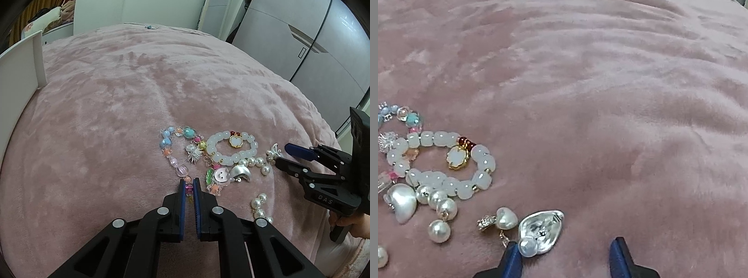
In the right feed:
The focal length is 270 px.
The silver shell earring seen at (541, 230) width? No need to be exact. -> 2 cm
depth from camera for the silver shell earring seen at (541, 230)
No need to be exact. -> 12 cm
